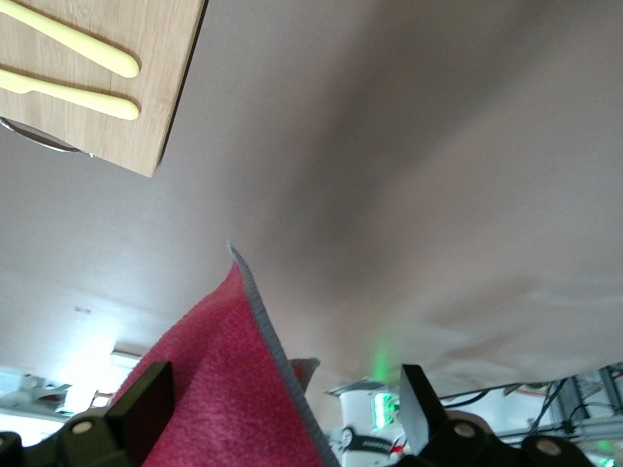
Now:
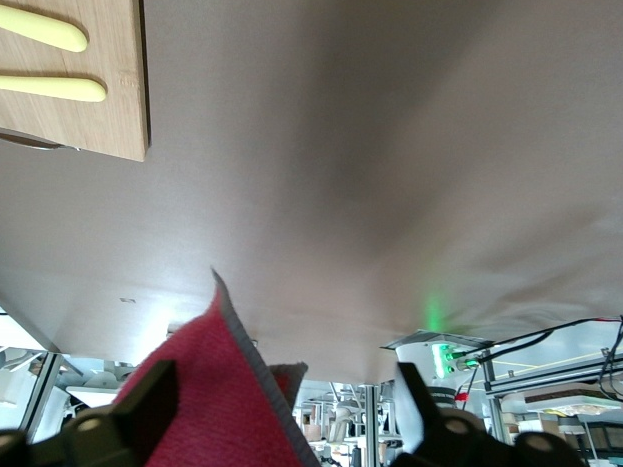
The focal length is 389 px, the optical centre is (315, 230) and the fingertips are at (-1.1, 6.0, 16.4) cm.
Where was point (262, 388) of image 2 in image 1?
[281, 374]
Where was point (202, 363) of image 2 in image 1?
[220, 341]
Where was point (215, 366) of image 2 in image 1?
[234, 346]
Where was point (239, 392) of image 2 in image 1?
[258, 376]
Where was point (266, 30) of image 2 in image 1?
[291, 91]
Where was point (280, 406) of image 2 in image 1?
[297, 392]
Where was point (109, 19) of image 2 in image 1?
[164, 58]
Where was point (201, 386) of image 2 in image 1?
[218, 366]
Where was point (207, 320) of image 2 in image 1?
[227, 297]
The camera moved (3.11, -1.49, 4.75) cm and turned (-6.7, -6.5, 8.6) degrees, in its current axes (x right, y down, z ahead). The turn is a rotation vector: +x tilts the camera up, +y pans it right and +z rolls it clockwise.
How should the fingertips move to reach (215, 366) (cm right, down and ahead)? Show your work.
Same point in image 1: (234, 346)
Lens distortion: small
With the camera's turn undone = (234, 346) rotated by (6.7, 6.5, -8.6) degrees = (295, 304)
Parallax in x = 295 - 215 = 80 px
Pixels from centre = 295 - 315 = -20 px
Depth = (focal length * move right - pixels from centre * move ahead) / parallax = (389 * 3.11 - (-20) * 4.75) / 80 = (1209.79 - (-95)) / 80 = 1304.79 / 80 = 16.3 cm
Right of the camera = (x - centre x) * depth / focal length = (215 - 315) * 16.3 / 389 = -4.2 cm
Down from the camera = (y - centre y) * depth / focal length = (366 - 230) * 16.3 / 389 = 5.7 cm
From the fingertips = (right, down, depth) - fingertips = (-4.2, 5.7, 16.3) - (-1.1, 6.0, 16.4) = (-3.1, -0.3, -0.1) cm
Would closing now pinch that exact spot? maybe
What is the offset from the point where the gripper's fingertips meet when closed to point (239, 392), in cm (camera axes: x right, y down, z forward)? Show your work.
Same point in image 1: (258, 376)
Lens distortion: small
With the camera's turn undone = (258, 376) rotated by (6.7, 6.5, -8.6) degrees = (322, 329)
Parallax in x = 322 - 239 = 83 px
Pixels from centre = 322 - 315 = 7 px
Depth = (focal length * move right - pixels from centre * move ahead) / parallax = (389 * 3.11 - 7 * 4.75) / 83 = (1209.79 - 33.25) / 83 = 1176.54 / 83 = 14.2 cm
Right of the camera = (x - centre x) * depth / focal length = (239 - 315) * 14.2 / 389 = -2.8 cm
Down from the camera = (y - centre y) * depth / focal length = (392 - 230) * 14.2 / 389 = 5.9 cm
From the fingertips = (right, down, depth) - fingertips = (-2.8, 5.9, 14.2) - (-1.1, 6.0, 16.4) = (-1.7, -0.1, -2.2) cm
Would closing now pinch that exact spot? yes
